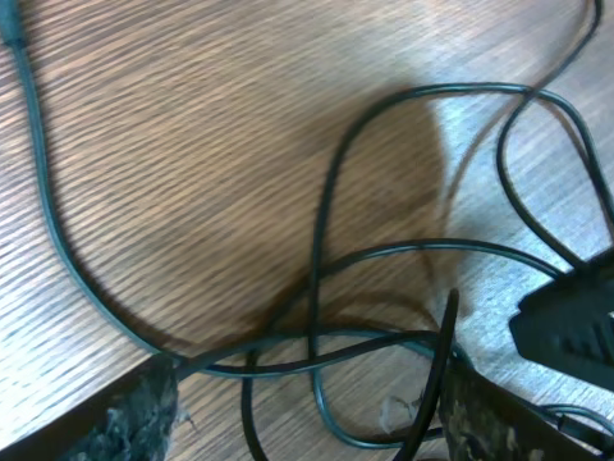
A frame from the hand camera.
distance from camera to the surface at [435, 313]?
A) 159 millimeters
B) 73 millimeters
A
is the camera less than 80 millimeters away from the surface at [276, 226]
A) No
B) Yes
A
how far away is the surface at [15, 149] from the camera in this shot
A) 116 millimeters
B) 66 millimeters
A
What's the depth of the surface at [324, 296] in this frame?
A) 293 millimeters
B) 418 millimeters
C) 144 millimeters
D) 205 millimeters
C
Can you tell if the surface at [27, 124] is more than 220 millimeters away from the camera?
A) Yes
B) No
B
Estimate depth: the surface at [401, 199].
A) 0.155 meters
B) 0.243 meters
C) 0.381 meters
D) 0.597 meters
A
